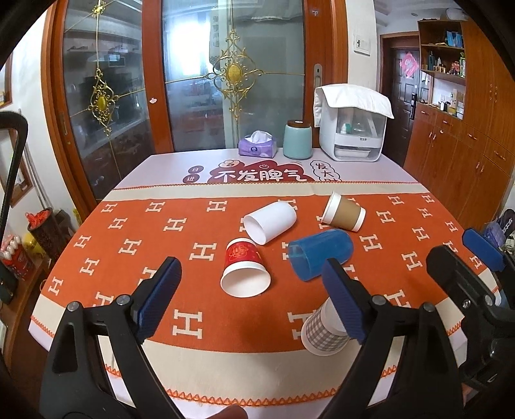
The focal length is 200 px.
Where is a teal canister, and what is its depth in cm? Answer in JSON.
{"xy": [298, 139], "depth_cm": 68.9}
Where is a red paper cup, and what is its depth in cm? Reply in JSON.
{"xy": [245, 267], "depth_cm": 25.9}
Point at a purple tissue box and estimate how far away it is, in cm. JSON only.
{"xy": [257, 147], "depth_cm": 73.3}
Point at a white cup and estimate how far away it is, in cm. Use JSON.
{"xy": [269, 222], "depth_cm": 36.5}
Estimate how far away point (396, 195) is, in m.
0.52
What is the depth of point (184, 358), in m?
0.20
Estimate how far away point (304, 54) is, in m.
0.65
